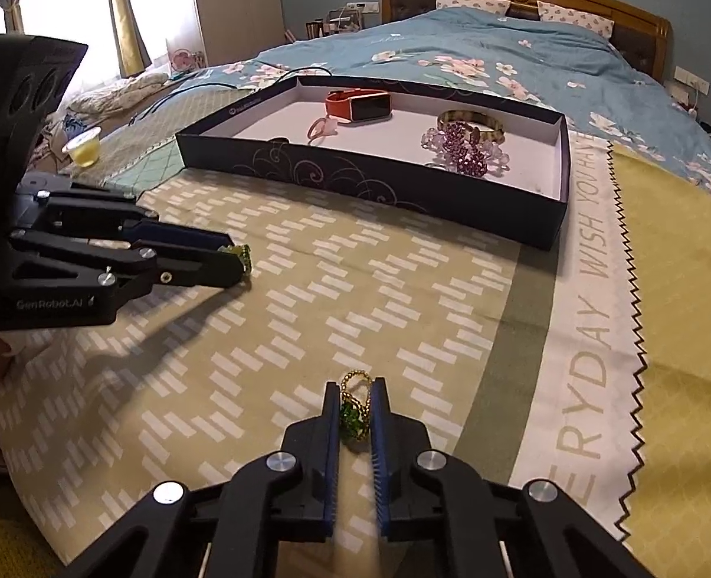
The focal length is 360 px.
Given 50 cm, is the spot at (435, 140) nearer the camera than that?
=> Yes
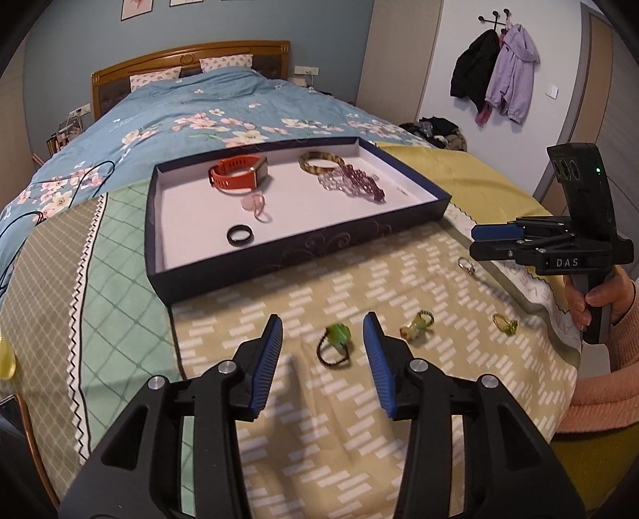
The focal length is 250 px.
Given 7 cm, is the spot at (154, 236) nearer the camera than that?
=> No
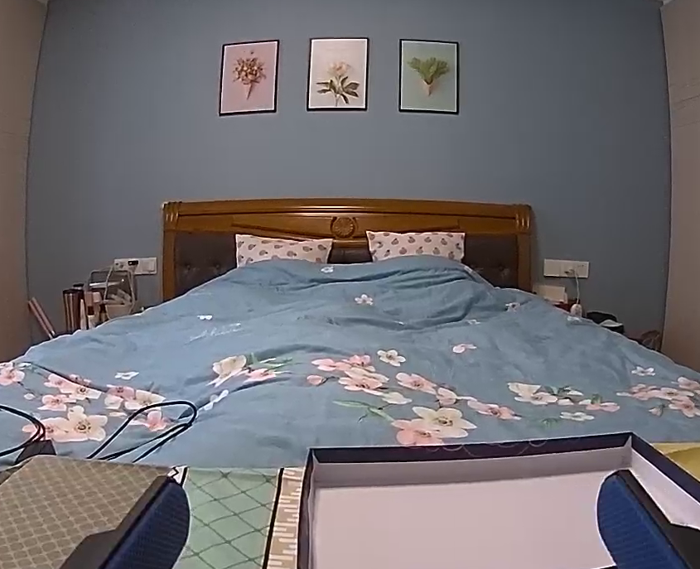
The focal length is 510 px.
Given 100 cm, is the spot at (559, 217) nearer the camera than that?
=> No
